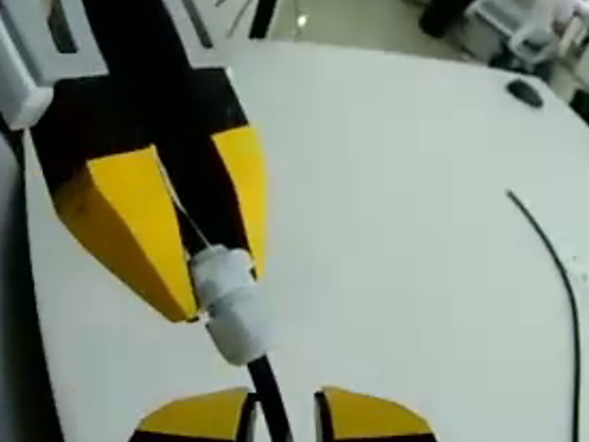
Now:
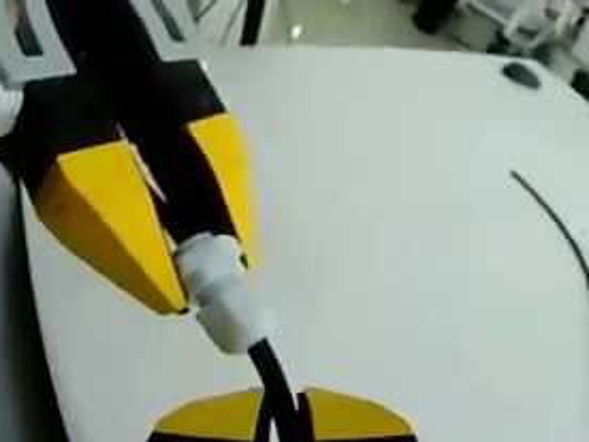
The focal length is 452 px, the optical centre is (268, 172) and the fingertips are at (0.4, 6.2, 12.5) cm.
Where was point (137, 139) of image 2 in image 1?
[161, 146]
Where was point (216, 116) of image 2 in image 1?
[239, 128]
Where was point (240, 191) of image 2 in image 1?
[256, 205]
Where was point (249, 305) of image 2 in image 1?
[257, 320]
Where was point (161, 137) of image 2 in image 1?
[185, 146]
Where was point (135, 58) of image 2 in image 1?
[166, 63]
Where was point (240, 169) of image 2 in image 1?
[257, 183]
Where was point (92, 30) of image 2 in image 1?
[125, 30]
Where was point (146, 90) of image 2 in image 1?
[174, 97]
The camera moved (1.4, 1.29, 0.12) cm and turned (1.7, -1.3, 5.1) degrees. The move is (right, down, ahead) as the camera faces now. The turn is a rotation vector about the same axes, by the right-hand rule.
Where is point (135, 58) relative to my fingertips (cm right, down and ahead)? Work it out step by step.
Match in image 1: (166, 63)
Lens distortion: too large to triangulate
Depth by eye ≈ 13.2 cm
Right of the camera ≈ -4.1 cm
Down from the camera ≈ -3.5 cm
From the fingertips = (right, down, depth) − fingertips = (-4.1, -3.5, 13.2) − (0.4, 6.2, 12.5) = (-4.5, -9.7, 0.7) cm
Between the fingers? no
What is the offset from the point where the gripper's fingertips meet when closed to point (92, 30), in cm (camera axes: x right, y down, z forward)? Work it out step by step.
Match in image 1: (125, 30)
Lens distortion: too large to triangulate
Depth by eye ≈ 13.6 cm
Right of the camera ≈ -5.8 cm
Down from the camera ≈ -4.7 cm
From the fingertips = (right, down, depth) − fingertips = (-5.8, -4.7, 13.6) − (0.4, 6.2, 12.5) = (-6.2, -10.9, 1.1) cm
Between the fingers? no
